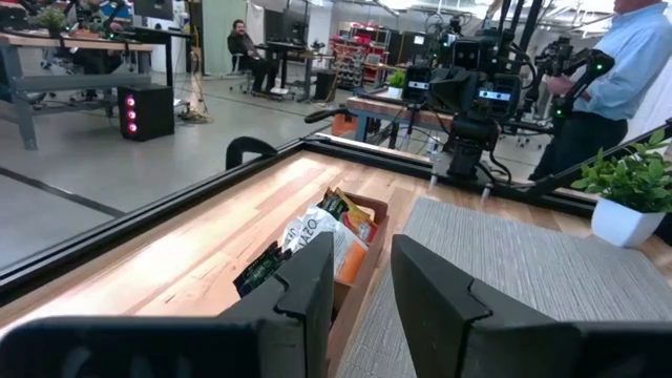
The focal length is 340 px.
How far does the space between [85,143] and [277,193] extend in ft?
11.400

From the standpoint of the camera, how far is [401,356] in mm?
291

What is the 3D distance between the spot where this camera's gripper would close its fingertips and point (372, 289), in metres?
0.277

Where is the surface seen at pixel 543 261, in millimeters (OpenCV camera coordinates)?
(289, 98, 475)

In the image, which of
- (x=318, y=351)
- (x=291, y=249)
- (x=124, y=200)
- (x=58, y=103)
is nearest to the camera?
(x=318, y=351)

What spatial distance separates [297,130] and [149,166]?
6.385 feet

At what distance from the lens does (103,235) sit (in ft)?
1.220

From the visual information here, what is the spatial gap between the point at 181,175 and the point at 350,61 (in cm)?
290.5

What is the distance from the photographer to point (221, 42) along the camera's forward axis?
4.886 metres

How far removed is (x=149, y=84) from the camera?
3538mm

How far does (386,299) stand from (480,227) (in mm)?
272

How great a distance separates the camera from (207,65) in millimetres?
4874

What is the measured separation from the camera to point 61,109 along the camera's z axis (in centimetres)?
323.4

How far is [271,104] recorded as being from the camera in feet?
17.038

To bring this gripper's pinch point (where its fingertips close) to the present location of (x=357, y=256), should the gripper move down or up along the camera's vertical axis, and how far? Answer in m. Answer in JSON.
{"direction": "down", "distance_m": 0.047}

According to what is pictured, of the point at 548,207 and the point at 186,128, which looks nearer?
the point at 548,207

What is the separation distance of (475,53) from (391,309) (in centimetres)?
42.2

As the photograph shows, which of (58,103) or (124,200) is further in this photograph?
(58,103)

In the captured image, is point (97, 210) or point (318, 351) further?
point (97, 210)

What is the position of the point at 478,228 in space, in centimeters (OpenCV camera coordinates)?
(22.6, 5.8, 54.9)

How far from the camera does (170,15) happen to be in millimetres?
3947

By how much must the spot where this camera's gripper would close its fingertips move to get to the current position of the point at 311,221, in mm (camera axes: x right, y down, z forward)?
(-36, 9, 224)

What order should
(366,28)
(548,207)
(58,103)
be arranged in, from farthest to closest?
(366,28), (58,103), (548,207)

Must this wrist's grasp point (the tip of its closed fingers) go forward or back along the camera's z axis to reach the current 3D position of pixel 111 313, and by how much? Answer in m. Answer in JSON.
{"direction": "forward", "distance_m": 0.185}

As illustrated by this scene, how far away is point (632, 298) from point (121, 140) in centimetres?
397.0

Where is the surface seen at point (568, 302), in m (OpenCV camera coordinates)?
(0.269, 0.129, 0.393)

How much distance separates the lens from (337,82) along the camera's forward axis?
483.7 centimetres
